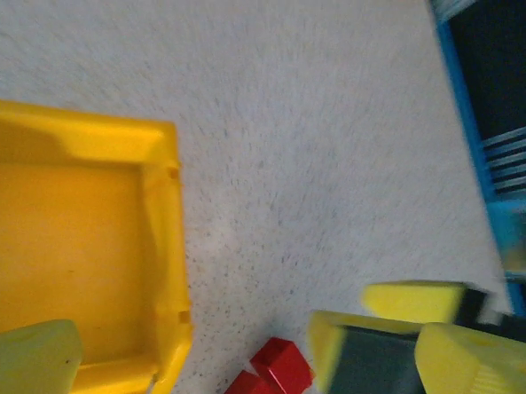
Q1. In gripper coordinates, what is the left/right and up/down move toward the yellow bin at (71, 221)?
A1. Left by 129 mm, down by 48 mm.

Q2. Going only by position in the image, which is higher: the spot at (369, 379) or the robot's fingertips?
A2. The robot's fingertips.

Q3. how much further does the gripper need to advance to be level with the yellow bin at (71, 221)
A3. 152 mm.

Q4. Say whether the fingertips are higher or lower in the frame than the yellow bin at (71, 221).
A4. Lower.

